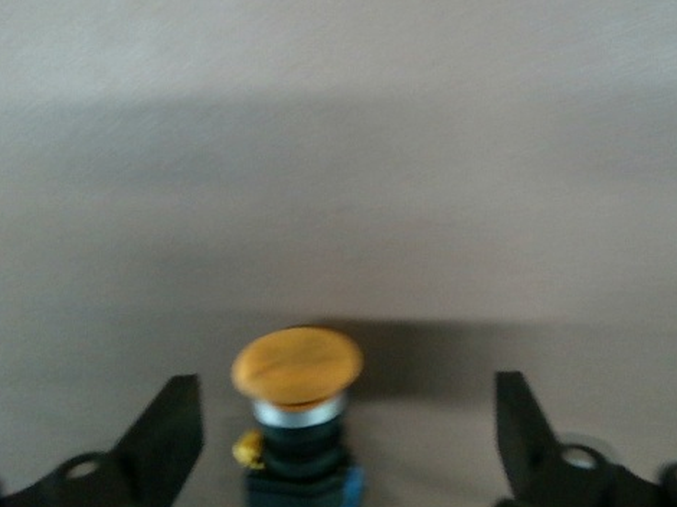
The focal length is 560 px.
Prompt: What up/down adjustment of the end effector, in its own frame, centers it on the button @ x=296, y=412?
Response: Down: 1.1 cm.

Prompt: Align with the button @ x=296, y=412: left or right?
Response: Left.

